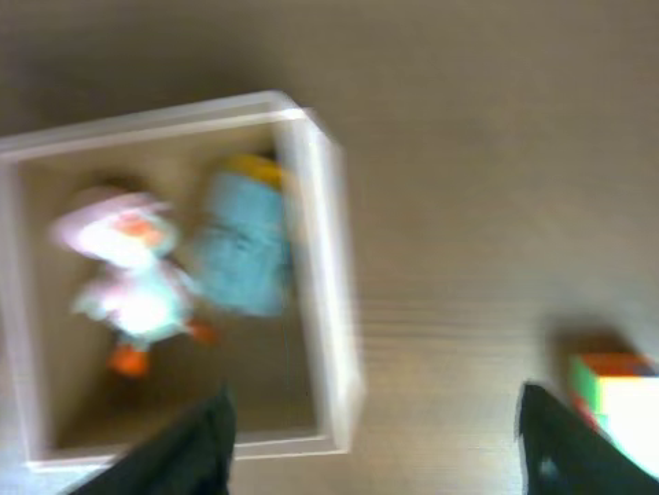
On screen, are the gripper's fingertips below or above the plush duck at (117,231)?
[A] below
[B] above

A

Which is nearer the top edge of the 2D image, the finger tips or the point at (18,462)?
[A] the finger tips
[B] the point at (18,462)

A

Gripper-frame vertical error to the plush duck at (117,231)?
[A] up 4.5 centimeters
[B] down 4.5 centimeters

B

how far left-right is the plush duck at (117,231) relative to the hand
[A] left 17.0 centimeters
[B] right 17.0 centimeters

A

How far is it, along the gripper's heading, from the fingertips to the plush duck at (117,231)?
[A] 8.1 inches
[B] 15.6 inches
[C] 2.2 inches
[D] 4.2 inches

A

